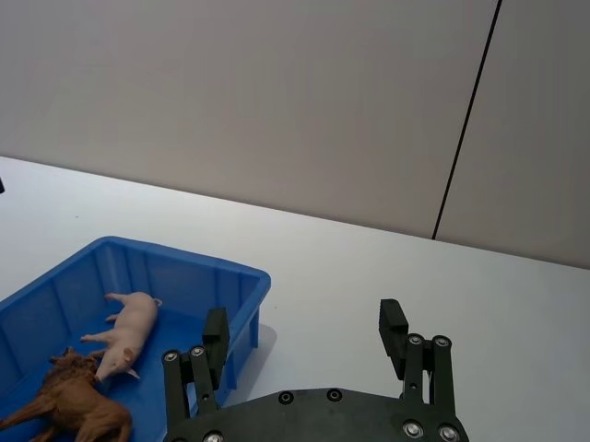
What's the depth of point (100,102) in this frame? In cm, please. Point (100,102) sits about 58.6 cm away.
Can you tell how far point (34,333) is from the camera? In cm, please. It's 28.6 cm away.
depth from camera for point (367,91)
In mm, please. 471 mm or so.
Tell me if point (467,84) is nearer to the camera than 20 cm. No.
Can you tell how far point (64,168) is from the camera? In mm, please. About 666 mm from the camera.
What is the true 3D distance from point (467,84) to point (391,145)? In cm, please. Just about 11.6 cm.
